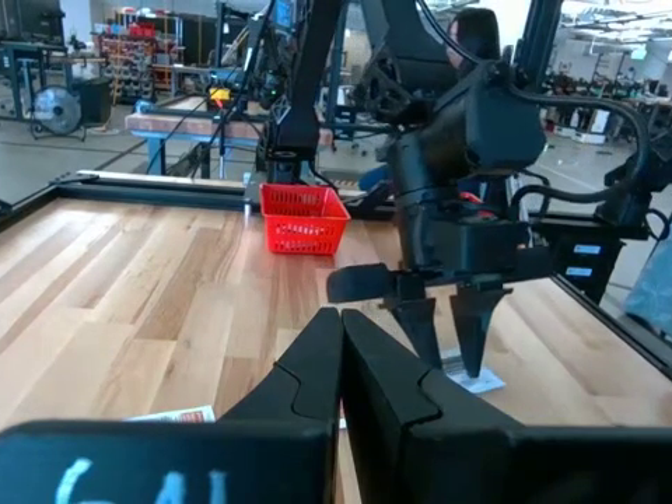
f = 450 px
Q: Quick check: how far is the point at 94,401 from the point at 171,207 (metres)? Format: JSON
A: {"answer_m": 0.466}
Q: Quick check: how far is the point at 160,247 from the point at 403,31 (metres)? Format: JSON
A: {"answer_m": 0.395}
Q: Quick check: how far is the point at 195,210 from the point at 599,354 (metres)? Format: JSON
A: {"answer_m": 0.588}
